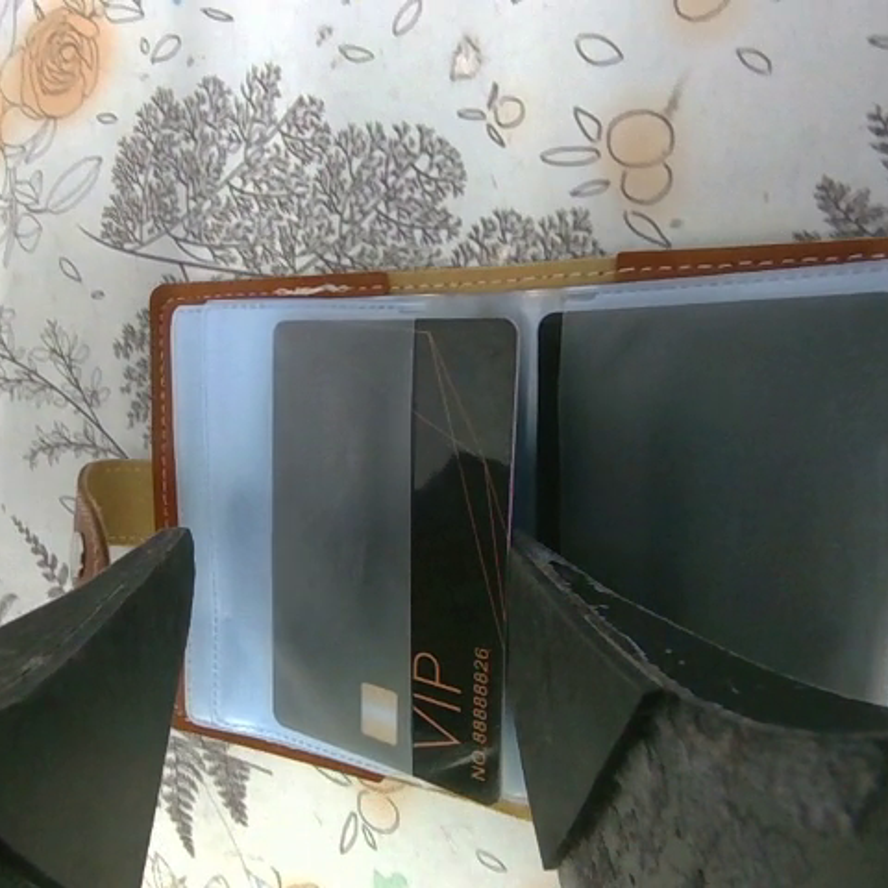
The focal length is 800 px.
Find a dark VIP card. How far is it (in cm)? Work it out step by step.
Pixel: (463, 378)
Opposite edges: (449, 789), (466, 320)
Apparent size = sqrt((466 - 449)^2 + (789 - 320)^2) = 469 px
True size ≈ 8.4 cm
Distance = focal length * true size / apparent size = 800 * 8.4 / 469 = 14.3 cm
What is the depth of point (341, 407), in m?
0.151
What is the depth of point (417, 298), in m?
0.147
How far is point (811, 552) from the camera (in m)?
0.118
